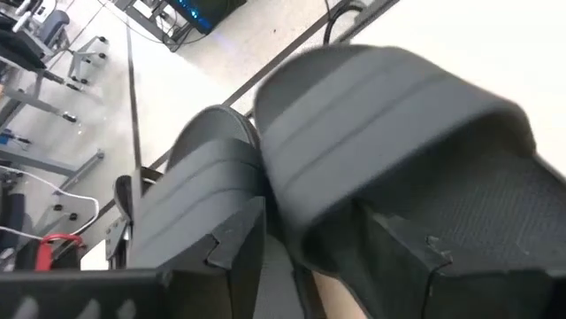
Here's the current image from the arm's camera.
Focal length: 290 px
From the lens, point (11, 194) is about 2.20 m away.
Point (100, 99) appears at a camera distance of 3.00 m.
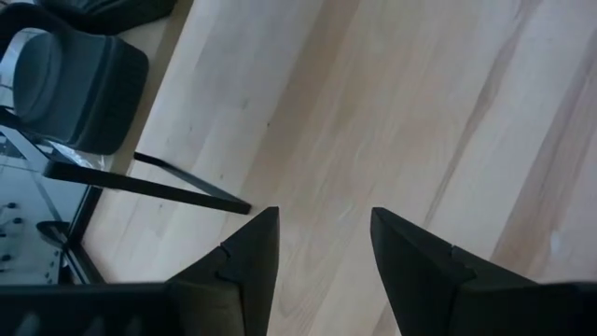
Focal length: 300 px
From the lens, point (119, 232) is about 0.47 m away.
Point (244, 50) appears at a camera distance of 0.40 m.
